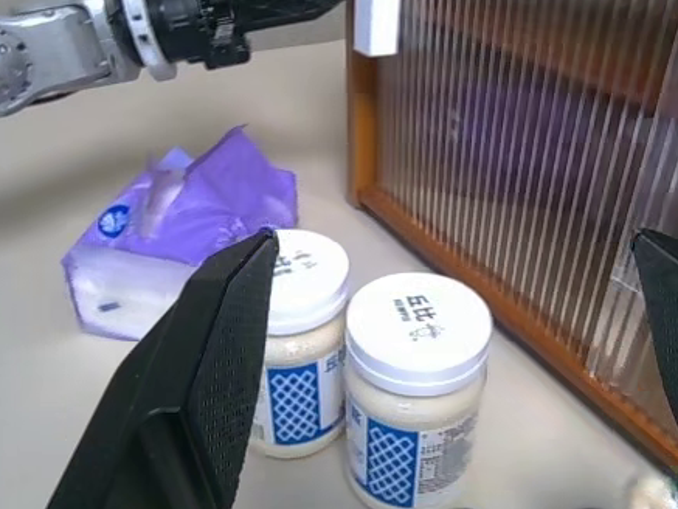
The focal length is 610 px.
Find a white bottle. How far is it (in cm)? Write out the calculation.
Pixel: (419, 332)
Edge pixels: (346, 394), (481, 394)
Span in pixels = 481 - 346 = 135 px
True span ≈ 5.0 cm
Depth = focal length * true span / span in pixels = 610 * 5.0 / 135 = 22.6 cm
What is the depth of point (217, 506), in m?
0.077
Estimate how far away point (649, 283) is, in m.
0.103
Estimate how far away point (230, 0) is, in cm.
33.8
